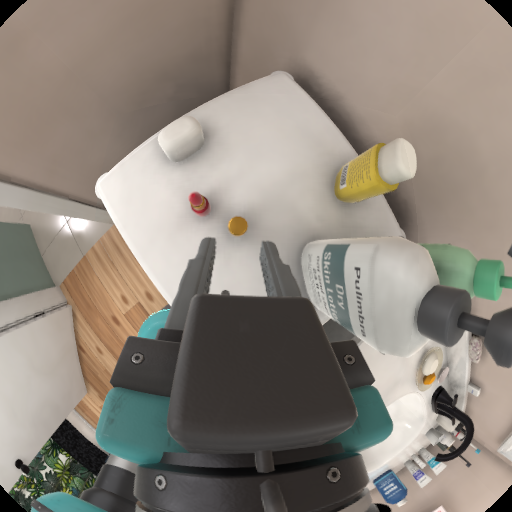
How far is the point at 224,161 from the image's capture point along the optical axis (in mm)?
237

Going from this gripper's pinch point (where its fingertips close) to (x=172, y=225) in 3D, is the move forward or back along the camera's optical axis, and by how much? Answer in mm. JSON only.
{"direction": "forward", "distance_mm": 65}

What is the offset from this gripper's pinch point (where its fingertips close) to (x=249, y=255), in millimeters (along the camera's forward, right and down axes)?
(79, 7, 6)

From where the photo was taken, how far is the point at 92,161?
0.368 meters

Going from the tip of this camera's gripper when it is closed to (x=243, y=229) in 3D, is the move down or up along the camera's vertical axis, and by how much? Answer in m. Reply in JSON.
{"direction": "up", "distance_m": 0.020}

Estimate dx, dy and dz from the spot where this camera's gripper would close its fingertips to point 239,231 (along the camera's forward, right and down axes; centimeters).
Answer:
(3.3, -0.2, -1.8)

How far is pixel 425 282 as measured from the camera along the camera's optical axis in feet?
0.284

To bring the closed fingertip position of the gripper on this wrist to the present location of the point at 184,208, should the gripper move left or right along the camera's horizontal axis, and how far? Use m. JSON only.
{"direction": "left", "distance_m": 0.071}

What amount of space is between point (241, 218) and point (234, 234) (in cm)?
1.7

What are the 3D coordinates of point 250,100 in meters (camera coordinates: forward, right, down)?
(0.235, -0.008, -0.220)

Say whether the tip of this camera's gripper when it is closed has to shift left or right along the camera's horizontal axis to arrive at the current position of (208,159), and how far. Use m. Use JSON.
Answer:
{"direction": "left", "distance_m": 0.045}

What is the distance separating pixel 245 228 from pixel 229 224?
1.6 cm

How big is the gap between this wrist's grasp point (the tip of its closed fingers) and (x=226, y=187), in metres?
0.106

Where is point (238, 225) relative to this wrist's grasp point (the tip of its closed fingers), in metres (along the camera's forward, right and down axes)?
(0.033, -0.003, -0.024)

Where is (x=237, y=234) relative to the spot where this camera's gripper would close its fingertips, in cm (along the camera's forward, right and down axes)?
(3.4, -0.4, -1.5)

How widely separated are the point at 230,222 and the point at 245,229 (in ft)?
0.053

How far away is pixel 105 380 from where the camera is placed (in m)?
1.005

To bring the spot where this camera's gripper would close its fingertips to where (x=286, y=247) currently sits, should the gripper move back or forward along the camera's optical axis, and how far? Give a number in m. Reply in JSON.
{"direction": "forward", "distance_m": 0.084}

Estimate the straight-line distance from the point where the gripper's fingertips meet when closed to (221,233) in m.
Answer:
0.080

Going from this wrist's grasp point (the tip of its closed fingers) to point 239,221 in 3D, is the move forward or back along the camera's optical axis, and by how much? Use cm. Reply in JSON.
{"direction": "forward", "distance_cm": 3.3}
